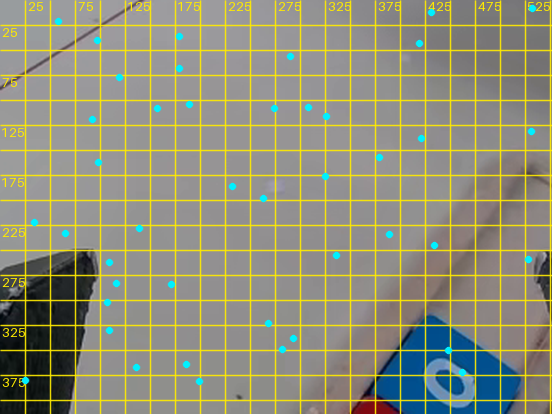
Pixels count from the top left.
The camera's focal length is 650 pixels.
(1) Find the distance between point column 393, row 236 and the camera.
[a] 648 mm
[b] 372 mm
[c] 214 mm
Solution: [c]
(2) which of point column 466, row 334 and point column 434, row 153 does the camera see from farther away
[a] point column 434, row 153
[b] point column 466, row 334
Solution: [a]
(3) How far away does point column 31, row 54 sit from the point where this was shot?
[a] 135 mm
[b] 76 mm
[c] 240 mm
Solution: [c]
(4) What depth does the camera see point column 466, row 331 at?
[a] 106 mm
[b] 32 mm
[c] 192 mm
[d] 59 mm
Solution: [c]
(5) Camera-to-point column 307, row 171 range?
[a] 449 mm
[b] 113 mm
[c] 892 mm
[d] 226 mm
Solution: [d]
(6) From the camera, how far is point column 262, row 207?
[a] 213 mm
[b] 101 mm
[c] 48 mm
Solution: [a]
